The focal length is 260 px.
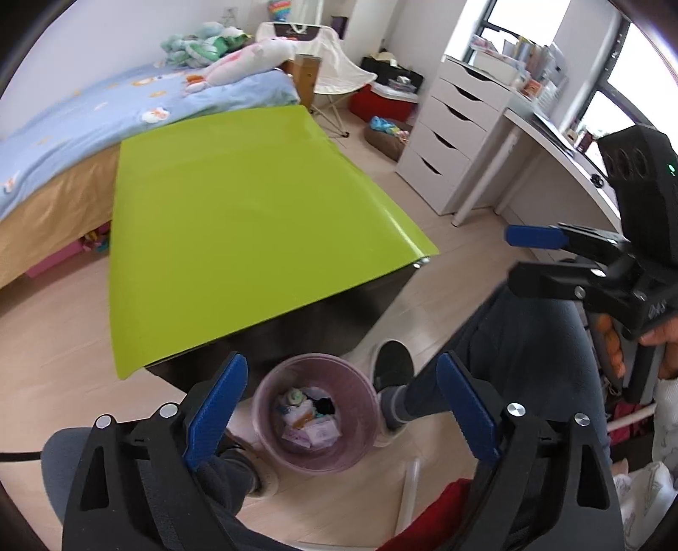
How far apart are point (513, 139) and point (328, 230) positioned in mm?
888

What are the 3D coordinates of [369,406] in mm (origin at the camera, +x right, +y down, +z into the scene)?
(54, 231, 418)

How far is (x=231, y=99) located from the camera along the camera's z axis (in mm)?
542

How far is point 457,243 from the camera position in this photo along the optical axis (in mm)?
1058

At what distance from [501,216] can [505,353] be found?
1449mm

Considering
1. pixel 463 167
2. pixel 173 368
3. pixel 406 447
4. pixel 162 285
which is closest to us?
pixel 173 368

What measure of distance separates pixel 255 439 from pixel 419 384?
38.7 centimetres

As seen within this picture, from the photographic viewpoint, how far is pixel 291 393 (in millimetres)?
524

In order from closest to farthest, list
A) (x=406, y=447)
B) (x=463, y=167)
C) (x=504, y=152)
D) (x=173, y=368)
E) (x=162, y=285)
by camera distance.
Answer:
(x=173, y=368) < (x=162, y=285) < (x=406, y=447) < (x=504, y=152) < (x=463, y=167)

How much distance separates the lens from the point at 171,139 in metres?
0.435

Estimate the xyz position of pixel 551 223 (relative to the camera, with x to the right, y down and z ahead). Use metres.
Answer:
(1.174, -0.308, 1.076)

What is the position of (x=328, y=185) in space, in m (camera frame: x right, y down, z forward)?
(-0.018, -0.153, 0.428)

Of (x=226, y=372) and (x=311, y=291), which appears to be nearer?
(x=226, y=372)

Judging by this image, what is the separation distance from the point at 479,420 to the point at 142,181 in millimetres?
529

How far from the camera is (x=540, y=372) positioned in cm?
18.9

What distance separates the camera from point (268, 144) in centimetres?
47.4

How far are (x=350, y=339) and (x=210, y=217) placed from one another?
0.378 m

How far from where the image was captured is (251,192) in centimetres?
37.6

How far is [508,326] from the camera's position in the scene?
0.245 m

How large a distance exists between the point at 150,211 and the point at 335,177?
1.041 feet

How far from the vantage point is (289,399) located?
515 mm

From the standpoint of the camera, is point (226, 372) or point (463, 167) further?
point (463, 167)

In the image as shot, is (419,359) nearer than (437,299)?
Yes
